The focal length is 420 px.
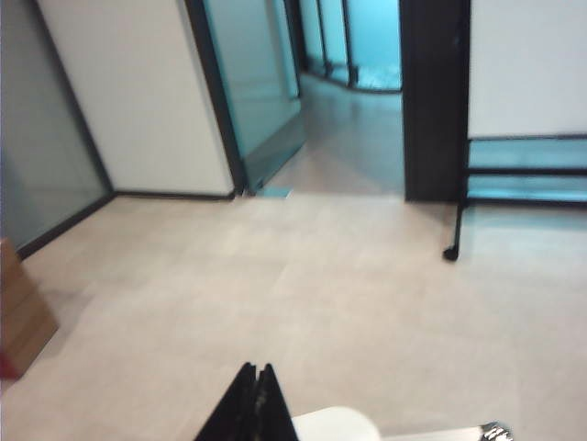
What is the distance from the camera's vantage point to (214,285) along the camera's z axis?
74.22 inches

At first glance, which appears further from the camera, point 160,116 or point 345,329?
point 160,116

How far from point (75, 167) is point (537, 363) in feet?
8.942

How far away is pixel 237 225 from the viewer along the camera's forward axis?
2347mm

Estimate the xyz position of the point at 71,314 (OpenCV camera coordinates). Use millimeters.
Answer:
(-1006, 423, 1859)

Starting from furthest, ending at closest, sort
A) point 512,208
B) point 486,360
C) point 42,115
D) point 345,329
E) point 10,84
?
point 42,115 > point 10,84 > point 512,208 > point 345,329 > point 486,360

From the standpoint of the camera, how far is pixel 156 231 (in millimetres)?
2440

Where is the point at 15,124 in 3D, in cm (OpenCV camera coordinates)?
(-158.6, -52.8, 233.7)

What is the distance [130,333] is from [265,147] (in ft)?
5.057

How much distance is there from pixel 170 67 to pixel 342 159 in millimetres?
1291

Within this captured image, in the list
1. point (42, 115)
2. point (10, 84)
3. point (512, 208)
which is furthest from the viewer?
point (42, 115)

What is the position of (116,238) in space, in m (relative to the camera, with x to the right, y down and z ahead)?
(-1.064, 0.112, 2.437)

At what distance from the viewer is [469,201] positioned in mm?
2133

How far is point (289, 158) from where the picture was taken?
3195mm

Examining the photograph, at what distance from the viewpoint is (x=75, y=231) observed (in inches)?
102.75

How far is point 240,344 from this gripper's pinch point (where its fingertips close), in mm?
1521

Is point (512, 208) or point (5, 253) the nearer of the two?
point (5, 253)

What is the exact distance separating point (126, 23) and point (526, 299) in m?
2.328

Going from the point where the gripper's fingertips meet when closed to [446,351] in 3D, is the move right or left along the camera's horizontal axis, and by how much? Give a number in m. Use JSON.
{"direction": "right", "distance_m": 0.493}

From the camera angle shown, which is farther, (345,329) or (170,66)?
(170,66)

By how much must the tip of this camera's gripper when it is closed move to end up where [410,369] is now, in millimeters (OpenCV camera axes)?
(364, 441, 1236)

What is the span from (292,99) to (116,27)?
132.4 centimetres

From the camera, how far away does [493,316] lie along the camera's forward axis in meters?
1.474

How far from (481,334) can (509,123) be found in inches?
32.54

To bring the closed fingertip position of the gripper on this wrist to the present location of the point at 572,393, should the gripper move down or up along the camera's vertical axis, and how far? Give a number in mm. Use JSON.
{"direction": "down", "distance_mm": 455}

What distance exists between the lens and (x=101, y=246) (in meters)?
2.384

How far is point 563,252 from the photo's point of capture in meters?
1.726
